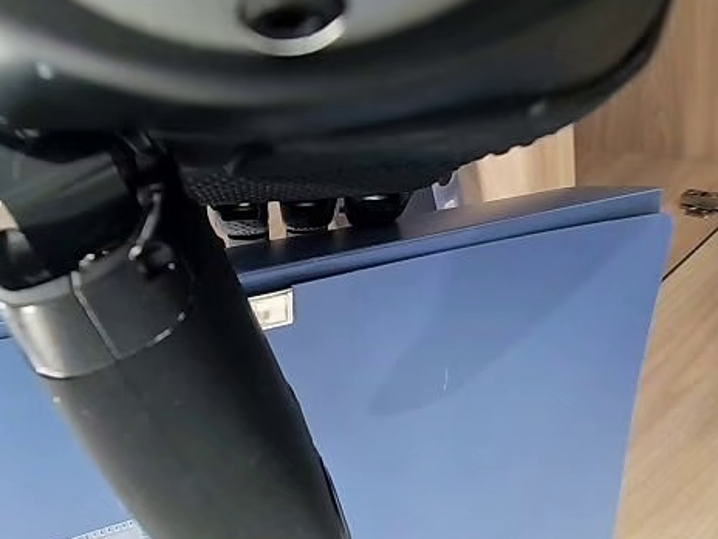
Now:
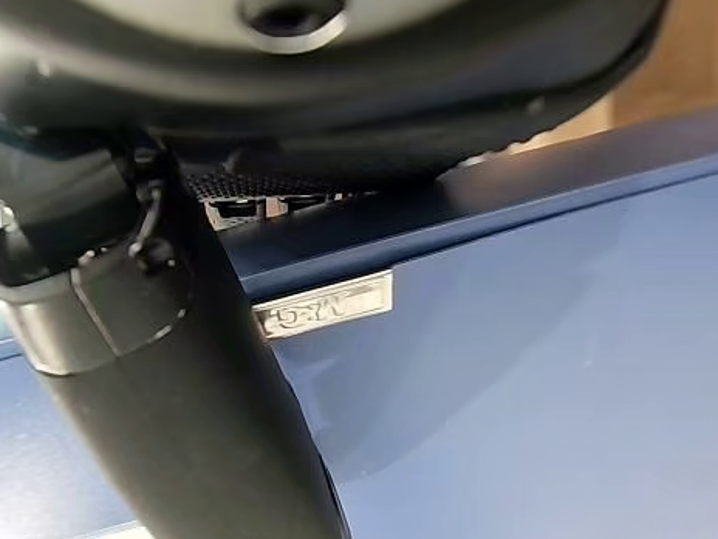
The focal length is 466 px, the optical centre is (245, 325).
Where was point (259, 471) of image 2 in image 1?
on the gripper
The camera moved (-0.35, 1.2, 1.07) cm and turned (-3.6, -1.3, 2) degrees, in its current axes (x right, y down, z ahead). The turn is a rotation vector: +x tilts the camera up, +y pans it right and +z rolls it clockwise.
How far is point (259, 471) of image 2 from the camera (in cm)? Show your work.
Same point in image 1: it moves with the camera, so can't triangulate
Depth by eye ≈ 6.6 cm
